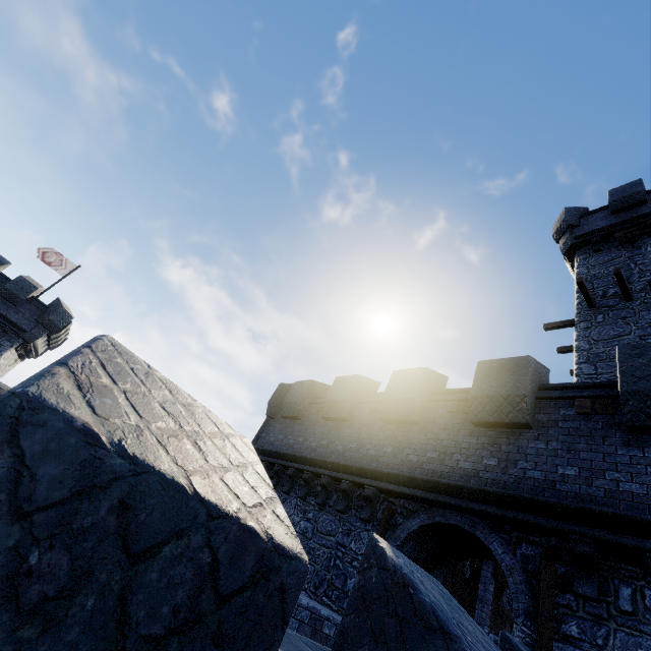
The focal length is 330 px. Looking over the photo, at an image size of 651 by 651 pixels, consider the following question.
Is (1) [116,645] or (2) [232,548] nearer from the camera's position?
(1) [116,645]

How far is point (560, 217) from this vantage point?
19031 millimetres

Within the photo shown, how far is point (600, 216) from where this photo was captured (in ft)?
56.9

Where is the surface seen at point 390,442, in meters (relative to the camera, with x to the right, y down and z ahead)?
(1.96, 3.56, 9.87)

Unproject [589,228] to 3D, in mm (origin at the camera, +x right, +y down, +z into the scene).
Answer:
(14001, -5153, 17266)

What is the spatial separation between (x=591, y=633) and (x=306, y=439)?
9125mm

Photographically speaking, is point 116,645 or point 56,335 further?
point 56,335

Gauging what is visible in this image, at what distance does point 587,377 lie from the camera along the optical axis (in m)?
12.5

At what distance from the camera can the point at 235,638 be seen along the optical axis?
120 centimetres

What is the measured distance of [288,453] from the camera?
42.2ft

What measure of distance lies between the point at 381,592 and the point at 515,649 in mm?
3021

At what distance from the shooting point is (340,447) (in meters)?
11.2

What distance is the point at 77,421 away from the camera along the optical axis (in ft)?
3.44

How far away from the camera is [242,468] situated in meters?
1.87

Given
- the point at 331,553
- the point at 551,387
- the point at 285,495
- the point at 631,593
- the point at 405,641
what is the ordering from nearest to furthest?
1. the point at 405,641
2. the point at 631,593
3. the point at 551,387
4. the point at 331,553
5. the point at 285,495

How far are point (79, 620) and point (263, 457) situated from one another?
14168 mm

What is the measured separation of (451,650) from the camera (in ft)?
7.34

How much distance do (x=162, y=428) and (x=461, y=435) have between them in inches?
335

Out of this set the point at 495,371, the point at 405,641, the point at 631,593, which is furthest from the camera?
the point at 495,371

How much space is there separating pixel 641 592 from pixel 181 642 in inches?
291

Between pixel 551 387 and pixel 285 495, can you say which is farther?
pixel 285 495

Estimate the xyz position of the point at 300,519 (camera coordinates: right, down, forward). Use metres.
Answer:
(-0.82, 6.41, 10.77)

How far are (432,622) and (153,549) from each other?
7.86 ft
